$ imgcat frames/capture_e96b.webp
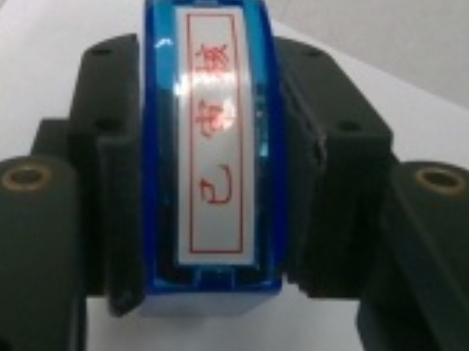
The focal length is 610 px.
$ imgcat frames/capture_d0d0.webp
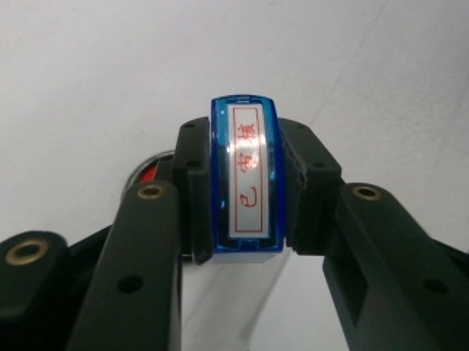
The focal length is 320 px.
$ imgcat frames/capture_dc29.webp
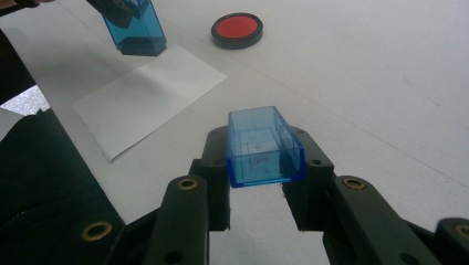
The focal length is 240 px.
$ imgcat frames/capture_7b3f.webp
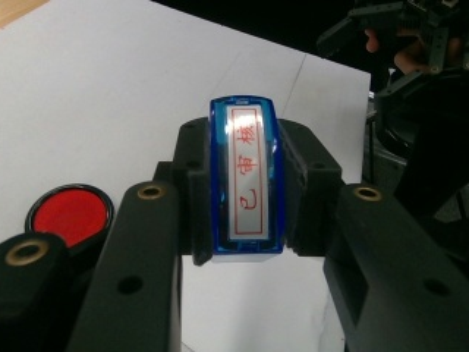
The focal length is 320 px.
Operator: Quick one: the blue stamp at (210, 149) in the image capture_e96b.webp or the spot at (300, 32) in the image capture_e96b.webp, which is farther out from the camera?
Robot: the spot at (300, 32) in the image capture_e96b.webp
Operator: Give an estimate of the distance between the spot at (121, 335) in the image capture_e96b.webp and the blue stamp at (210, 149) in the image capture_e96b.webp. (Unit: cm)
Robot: about 4.9 cm
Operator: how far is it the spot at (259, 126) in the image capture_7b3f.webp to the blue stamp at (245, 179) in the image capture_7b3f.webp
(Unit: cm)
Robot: about 1.8 cm
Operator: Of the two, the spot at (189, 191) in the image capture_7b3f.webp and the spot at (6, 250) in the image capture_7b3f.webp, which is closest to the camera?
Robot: the spot at (6, 250) in the image capture_7b3f.webp
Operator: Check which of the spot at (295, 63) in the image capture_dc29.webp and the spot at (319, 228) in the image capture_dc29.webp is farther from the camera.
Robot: the spot at (295, 63) in the image capture_dc29.webp
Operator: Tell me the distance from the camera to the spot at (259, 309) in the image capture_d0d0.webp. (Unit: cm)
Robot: about 17.1 cm
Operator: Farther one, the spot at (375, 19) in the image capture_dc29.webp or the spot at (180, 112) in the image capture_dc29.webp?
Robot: the spot at (375, 19) in the image capture_dc29.webp
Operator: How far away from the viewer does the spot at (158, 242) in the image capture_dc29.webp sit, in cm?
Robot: about 5.1 cm
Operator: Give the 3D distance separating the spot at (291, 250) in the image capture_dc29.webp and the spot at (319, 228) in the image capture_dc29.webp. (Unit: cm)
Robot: about 10.1 cm
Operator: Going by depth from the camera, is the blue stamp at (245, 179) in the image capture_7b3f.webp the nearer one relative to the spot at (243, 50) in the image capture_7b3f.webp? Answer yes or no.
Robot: yes
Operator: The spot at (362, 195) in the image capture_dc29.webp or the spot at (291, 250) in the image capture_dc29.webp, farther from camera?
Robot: the spot at (291, 250) in the image capture_dc29.webp
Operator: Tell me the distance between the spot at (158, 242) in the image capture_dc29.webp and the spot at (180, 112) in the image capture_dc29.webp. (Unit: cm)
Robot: about 21.0 cm
